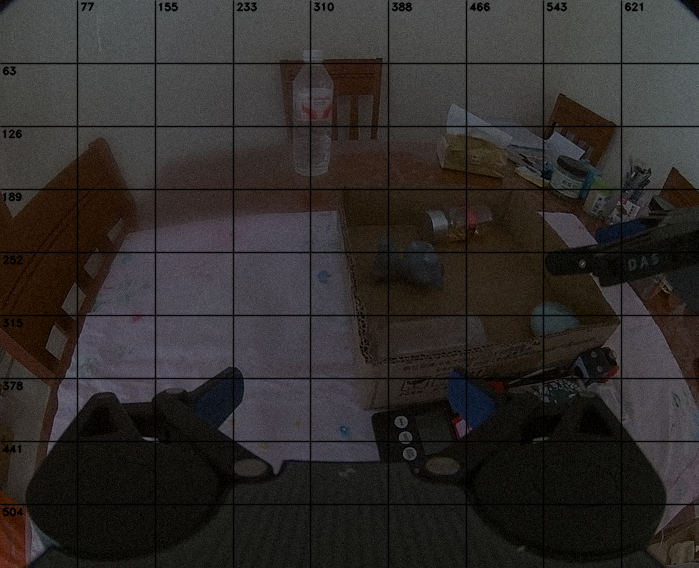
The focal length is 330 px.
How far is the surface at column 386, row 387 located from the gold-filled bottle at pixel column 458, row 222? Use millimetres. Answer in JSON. {"result_mm": 228}
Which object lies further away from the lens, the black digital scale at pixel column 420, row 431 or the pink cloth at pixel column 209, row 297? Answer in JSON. {"result": "pink cloth"}
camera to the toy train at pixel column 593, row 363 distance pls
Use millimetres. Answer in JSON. {"result_mm": 230}
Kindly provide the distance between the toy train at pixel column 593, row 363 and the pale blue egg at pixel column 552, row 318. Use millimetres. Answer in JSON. {"result_mm": 65}
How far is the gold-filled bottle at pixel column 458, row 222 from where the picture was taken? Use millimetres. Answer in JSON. {"result_mm": 365}
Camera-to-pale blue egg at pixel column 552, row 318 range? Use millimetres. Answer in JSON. {"result_mm": 278}
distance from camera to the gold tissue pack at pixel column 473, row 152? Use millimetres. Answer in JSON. {"result_mm": 549}
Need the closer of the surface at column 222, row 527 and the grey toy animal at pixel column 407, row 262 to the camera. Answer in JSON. {"result": "surface at column 222, row 527"}
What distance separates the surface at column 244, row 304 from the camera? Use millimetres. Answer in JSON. {"result_mm": 323}
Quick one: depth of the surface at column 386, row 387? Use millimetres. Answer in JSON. {"result_mm": 220}
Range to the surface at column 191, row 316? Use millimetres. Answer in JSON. {"result_mm": 308}
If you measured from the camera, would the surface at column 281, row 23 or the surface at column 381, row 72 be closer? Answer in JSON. {"result": "surface at column 281, row 23"}
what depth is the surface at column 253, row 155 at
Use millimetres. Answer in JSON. {"result_mm": 604}
